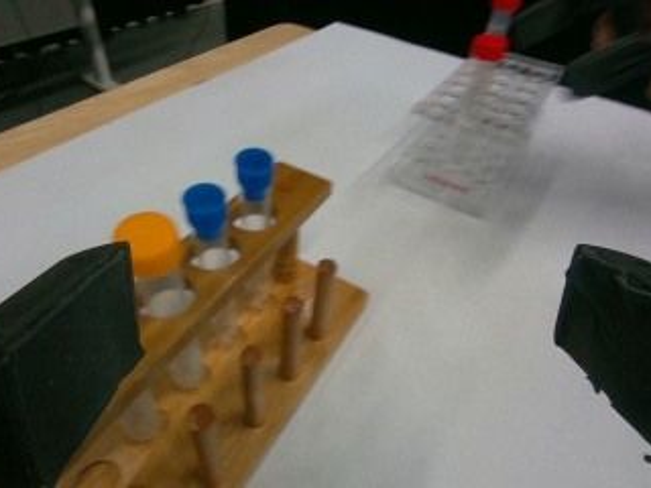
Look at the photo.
If you packed items into a bag while scanning the picture left to right, would the blue cap at 255,159 go in after the red cap at 489,47?
a: yes
b: no
b
If the blue cap at 255,159 and the red cap at 489,47 swapped places, would the blue cap at 255,159 end up farther left in the picture?
a: no
b: yes
a
If this photo were flipped upside down, would the blue cap at 255,159 appear below the red cap at 489,47?
a: yes
b: no
b
In a depth image where larger numbers mean farther from the camera, which would have the larger value, the red cap at 489,47 or the blue cap at 255,159?
a: the red cap
b: the blue cap
a
Sorting objects by depth in ascending order, with depth measured from the camera, which comes first, the blue cap at 255,159 or the red cap at 489,47?
a: the red cap
b: the blue cap
b
